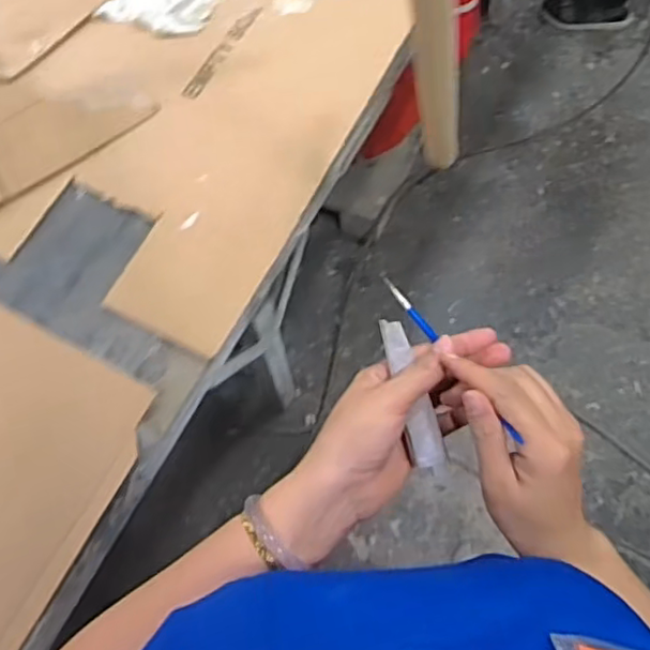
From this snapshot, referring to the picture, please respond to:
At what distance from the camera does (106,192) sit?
1.146 meters

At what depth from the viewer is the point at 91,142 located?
118.3 centimetres

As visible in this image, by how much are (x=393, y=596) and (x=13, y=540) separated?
0.730 metres

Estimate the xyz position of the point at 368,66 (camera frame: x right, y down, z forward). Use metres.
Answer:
(0.076, -0.448, 1.167)

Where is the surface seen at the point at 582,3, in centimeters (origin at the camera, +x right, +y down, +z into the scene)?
(74.2, -92.8, 192.0)

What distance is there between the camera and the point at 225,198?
1.105m

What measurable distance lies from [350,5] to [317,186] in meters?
0.401

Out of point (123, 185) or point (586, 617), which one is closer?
point (586, 617)

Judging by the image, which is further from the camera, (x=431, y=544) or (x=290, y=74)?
(x=431, y=544)

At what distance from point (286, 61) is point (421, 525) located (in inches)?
38.23

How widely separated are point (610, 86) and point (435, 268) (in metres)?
0.765

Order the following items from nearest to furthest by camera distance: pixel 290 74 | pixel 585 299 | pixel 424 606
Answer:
pixel 424 606 → pixel 290 74 → pixel 585 299

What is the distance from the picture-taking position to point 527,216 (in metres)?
1.734

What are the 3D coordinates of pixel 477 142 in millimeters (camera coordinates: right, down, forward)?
(435, -521, 1927)

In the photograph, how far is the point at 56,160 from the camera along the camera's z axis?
1.173 m

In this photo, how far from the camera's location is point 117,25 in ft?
4.151

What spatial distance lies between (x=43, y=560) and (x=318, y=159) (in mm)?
698

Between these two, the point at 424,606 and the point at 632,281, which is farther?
the point at 632,281

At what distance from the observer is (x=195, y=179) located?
44.69 inches

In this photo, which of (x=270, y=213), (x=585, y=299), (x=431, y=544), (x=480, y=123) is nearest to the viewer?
(x=270, y=213)

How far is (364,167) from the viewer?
174.0cm

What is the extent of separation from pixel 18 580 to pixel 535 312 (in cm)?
123.0

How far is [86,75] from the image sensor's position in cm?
122.1
